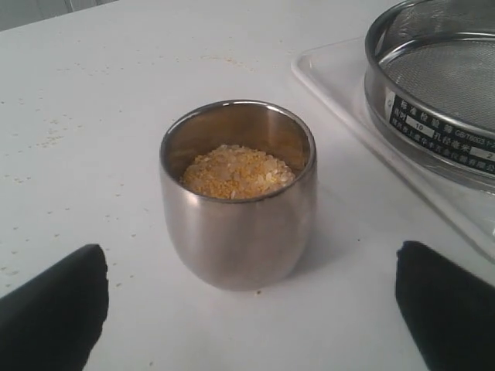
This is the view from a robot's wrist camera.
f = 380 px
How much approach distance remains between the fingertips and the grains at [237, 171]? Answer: 3.0 inches.
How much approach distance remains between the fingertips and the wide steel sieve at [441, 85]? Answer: 8.7 inches.
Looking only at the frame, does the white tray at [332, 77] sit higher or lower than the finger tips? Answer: Higher.
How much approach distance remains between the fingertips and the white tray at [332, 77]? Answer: 9.7 inches.
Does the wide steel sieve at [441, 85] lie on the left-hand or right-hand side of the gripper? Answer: Right.
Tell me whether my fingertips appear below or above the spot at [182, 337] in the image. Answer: Above.
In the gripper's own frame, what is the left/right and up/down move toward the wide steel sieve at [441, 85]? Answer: 6.3 inches to the right, then 1.0 inches up.
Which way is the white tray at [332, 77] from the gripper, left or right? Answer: Right.
